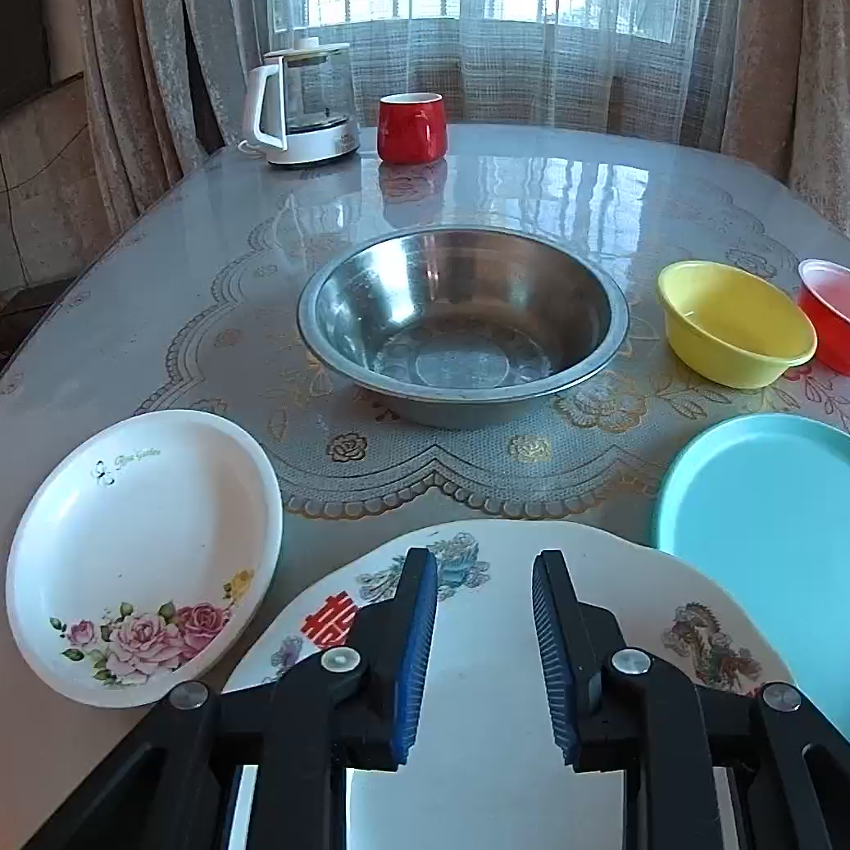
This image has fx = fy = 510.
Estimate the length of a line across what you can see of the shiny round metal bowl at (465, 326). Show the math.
Actual span ≈ 16.4 cm
Edges: (299, 327), (626, 327)
Span in pixels = 626 − 299 = 327 px
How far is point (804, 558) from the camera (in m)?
0.21
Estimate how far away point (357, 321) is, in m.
0.29
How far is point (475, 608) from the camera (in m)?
0.17
